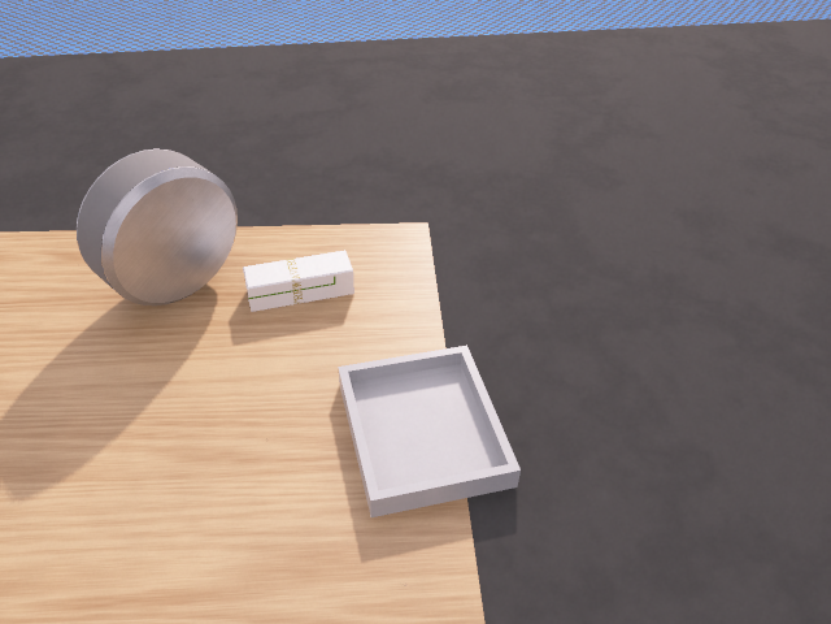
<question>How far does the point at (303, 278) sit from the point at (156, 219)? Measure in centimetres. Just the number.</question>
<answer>8.6</answer>
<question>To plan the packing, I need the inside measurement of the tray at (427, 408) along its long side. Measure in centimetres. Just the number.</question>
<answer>7.4</answer>
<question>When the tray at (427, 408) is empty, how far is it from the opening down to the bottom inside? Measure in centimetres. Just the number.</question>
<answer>0.9</answer>
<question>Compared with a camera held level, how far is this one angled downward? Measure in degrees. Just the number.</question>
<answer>42</answer>
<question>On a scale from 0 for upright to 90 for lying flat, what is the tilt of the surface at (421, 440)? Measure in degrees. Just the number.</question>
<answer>90</answer>
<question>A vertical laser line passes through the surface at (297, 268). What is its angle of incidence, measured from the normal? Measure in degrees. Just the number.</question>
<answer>0</answer>
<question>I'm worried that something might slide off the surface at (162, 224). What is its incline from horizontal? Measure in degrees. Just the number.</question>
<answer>90</answer>
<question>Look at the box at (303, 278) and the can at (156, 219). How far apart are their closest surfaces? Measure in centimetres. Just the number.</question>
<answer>1.6</answer>
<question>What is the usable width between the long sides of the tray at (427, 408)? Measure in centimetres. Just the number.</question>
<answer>6.1</answer>
